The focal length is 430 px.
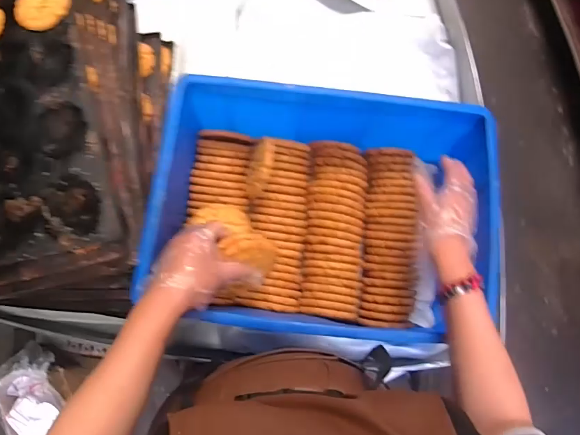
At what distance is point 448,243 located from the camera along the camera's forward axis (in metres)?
0.532

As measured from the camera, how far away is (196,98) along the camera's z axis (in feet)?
2.218

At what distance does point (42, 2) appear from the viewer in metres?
0.564

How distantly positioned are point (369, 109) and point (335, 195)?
15.1cm

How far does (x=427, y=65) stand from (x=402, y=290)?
1.592 ft

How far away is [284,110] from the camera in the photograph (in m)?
0.690

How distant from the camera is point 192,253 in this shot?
0.495 metres

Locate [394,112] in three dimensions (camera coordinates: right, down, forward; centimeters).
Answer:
(17.5, -16.0, 66.9)

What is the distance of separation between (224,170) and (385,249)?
0.306 m

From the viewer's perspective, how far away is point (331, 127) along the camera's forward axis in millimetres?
729

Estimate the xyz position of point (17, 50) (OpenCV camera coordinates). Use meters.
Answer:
(-0.433, -0.270, 0.556)

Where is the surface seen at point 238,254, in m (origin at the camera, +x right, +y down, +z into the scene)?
(-0.065, 0.047, 0.544)

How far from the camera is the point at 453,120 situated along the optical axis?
0.669 meters

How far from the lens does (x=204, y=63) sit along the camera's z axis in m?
0.811

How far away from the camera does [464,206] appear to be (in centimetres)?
56.9
